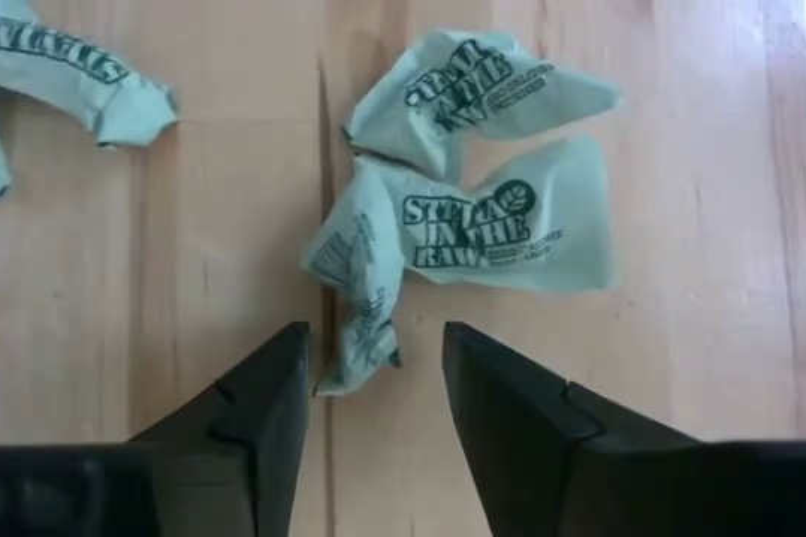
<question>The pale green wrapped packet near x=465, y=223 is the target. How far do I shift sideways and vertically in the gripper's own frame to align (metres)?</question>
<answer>right 0.017 m and up 0.026 m</answer>
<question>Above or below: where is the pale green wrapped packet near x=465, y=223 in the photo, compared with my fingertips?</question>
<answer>above</answer>
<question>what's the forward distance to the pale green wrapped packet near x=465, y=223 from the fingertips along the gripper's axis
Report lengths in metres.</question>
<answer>0.008 m</answer>
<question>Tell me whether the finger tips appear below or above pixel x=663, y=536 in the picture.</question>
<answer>above</answer>
